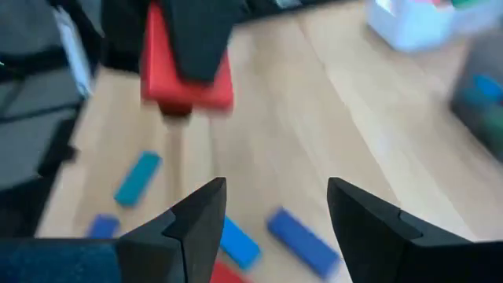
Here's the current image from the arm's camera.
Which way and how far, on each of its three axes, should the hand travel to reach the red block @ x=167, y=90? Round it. 4 centimeters to the left, 4 centimeters up and 2 centimeters back from the fingertips.
